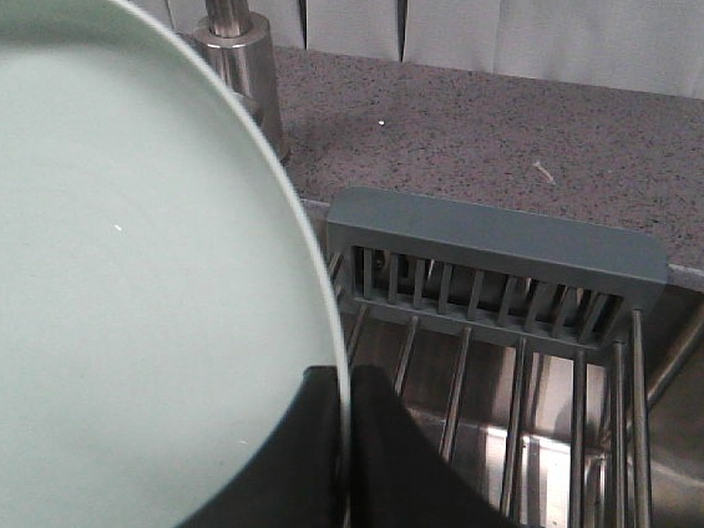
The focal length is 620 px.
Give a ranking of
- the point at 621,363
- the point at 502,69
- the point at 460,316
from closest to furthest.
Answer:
1. the point at 621,363
2. the point at 460,316
3. the point at 502,69

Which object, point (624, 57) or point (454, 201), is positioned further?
point (624, 57)

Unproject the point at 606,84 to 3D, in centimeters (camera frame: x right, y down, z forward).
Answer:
(19.2, -13.7, 46.9)

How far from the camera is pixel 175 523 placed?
146 millimetres

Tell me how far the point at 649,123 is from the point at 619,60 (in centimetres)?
5.5

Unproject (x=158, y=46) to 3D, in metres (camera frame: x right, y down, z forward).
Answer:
(-0.041, -0.046, 0.129)

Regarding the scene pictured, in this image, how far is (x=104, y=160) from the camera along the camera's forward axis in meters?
0.147

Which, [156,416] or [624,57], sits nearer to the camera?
[156,416]

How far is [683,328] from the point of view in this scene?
1.182ft

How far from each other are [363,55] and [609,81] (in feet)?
0.631

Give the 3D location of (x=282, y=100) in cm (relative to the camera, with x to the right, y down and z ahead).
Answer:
(-5.3, -12.5, 46.8)

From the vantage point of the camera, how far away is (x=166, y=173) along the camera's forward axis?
0.466 feet

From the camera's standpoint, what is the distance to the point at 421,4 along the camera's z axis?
460 millimetres

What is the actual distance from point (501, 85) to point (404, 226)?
179 mm

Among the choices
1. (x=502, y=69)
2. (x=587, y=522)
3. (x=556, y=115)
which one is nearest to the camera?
(x=587, y=522)

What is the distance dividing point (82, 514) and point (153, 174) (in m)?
0.087

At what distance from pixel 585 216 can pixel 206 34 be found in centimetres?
24.7

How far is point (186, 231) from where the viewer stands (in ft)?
0.464

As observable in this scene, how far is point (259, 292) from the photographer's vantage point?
136 mm

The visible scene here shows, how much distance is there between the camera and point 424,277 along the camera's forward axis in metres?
0.383

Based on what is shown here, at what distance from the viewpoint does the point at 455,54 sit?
1.585 feet

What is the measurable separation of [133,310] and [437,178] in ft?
0.932
